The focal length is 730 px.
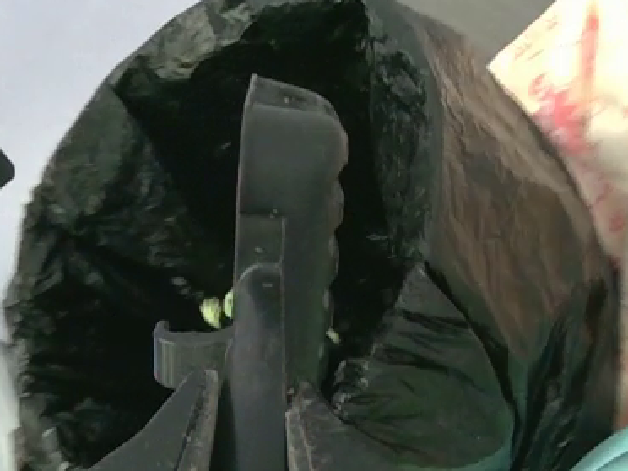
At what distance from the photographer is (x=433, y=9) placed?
2.010 ft

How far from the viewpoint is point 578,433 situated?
0.30 meters

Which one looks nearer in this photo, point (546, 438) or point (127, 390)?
point (546, 438)

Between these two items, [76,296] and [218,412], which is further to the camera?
[76,296]

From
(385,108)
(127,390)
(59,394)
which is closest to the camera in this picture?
(385,108)

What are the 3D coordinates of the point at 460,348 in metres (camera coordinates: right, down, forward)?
(0.046, 0.036, 0.233)

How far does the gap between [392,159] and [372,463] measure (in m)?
0.19

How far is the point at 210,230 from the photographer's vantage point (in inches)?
15.14

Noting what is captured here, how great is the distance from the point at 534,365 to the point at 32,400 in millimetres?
208

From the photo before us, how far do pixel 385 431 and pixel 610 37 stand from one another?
1.053 feet

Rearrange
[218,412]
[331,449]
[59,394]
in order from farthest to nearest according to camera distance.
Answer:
[59,394]
[218,412]
[331,449]

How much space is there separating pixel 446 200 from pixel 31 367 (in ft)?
0.66

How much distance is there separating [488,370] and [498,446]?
0.04m

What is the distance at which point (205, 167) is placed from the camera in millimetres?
378

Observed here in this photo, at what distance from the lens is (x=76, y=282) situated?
1.147 ft

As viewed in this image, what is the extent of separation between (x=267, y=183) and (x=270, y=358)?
5.6cm

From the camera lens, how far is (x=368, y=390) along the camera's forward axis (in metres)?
0.21

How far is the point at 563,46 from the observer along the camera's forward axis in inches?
19.06

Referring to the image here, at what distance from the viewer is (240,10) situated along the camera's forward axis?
32.6 cm

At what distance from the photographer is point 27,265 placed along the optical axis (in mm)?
342

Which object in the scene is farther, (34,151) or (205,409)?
(34,151)

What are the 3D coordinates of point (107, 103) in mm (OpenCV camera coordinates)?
(-102, -64, 359)

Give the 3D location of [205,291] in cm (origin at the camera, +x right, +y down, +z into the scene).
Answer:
(-5.9, 3.0, 39.0)
